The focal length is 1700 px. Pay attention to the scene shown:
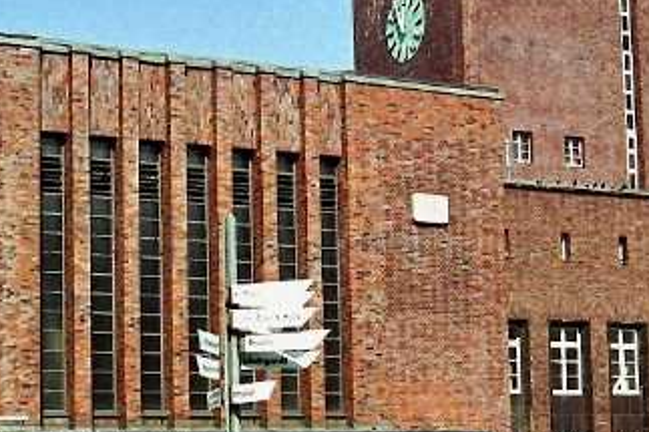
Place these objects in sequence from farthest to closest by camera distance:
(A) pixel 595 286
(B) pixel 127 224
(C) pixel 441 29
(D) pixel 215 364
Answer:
(C) pixel 441 29
(A) pixel 595 286
(B) pixel 127 224
(D) pixel 215 364

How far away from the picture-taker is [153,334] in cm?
3605

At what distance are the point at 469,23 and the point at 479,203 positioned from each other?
18.3m

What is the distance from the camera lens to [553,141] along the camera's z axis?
5864 centimetres

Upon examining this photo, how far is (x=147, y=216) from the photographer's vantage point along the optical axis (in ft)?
120

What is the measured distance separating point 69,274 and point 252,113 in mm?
5643

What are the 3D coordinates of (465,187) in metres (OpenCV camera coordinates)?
(3.31, -0.66, 39.92)

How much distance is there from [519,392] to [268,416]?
32.5ft

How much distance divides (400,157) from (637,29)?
24318 millimetres

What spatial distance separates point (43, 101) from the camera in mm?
35462

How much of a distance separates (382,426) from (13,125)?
1031 cm

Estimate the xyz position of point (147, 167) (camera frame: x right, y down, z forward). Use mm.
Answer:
(-3791, -1030, 36557)

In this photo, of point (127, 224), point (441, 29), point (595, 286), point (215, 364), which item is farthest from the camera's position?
point (441, 29)

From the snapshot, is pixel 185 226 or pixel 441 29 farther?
pixel 441 29

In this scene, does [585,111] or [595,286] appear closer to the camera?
[595,286]

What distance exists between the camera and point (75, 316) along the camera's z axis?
35005 mm

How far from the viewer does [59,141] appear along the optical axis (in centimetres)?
3577

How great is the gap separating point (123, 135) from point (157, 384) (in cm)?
532

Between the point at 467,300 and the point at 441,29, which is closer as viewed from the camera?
the point at 467,300

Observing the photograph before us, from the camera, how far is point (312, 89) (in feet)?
126

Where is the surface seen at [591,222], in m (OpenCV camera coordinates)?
(7.20, 0.16, 45.67)

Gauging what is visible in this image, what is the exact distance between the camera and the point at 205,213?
37025mm

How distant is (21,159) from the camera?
3491 cm
